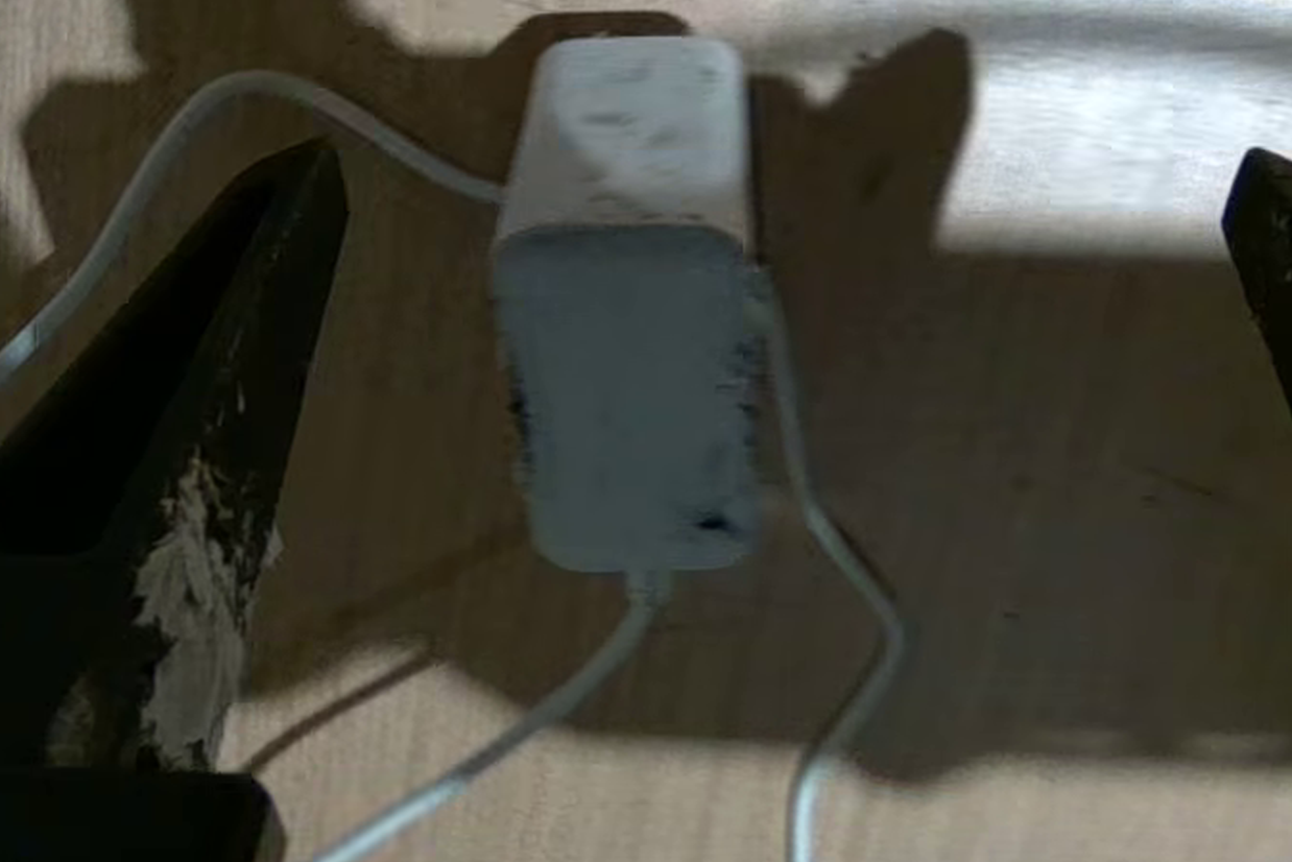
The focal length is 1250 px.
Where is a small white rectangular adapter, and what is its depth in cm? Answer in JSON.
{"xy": [626, 194], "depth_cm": 13.6}
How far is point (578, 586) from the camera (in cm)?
21.4
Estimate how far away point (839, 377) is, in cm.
20.1
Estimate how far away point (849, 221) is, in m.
0.194
